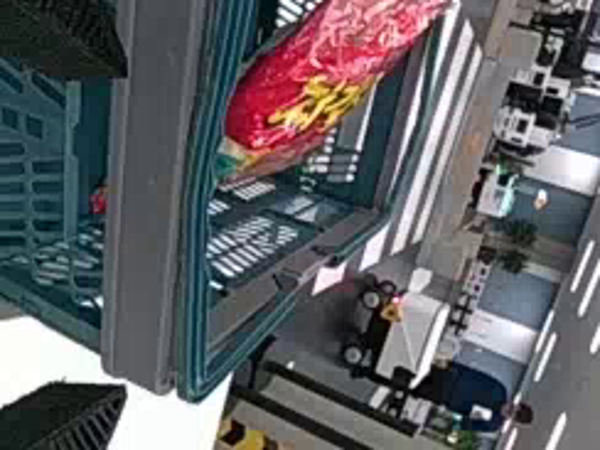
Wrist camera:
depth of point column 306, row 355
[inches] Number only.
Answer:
146.3
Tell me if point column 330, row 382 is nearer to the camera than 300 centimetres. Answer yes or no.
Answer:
No.
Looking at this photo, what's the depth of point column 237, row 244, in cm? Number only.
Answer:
36.3
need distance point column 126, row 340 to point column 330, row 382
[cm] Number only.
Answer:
463.4
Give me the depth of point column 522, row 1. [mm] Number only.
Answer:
6065
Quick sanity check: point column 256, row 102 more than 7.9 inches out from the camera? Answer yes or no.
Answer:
Yes.
